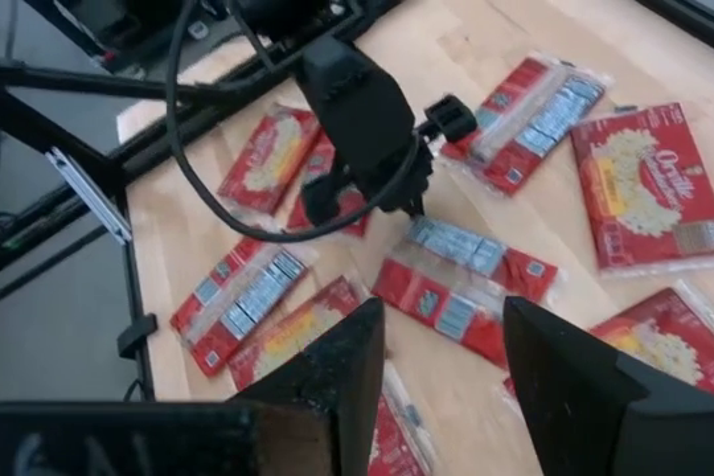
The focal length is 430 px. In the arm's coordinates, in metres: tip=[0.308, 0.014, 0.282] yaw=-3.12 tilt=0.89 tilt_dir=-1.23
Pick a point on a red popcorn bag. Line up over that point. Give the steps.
Red popcorn bag: pixel (659, 225)
Going straight down, the gripper lands at: (537, 415)
Error right in the picture ≈ 0.123 m
Error up in the picture ≈ 0.149 m
Picture right, in the arm's axes = (cos(yaw), sin(yaw)) = (cos(-3.12), sin(-3.12)) = (-1.000, -0.022)
Picture up, in the arm's axes = (-sin(yaw), cos(yaw)) = (0.022, -1.000)
Move = error right · picture right + error up · picture up = 0.123 · (-1.000, -0.022) + 0.149 · (0.022, -1.000) = (-0.120, -0.152) m
New position = tip + move = (0.308, 0.014) + (-0.120, -0.152) = (0.188, -0.138) m
Distance to move = √((-0.120)² + (-0.152)²) = 0.194 m
Lined up already (within 0.02 m)? 0.194 ≥ 0.02, so no
